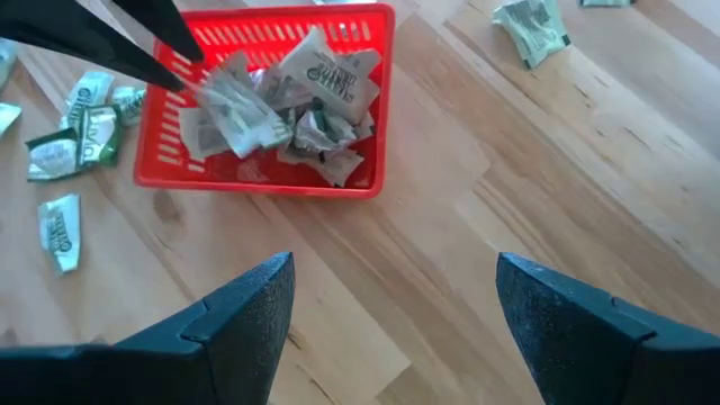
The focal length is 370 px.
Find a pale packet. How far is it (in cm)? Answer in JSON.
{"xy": [88, 95], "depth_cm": 30.5}
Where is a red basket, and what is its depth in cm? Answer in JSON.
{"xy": [261, 32], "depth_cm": 23.7}
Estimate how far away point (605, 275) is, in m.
0.223
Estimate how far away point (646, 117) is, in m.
0.231
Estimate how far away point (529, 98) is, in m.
0.245
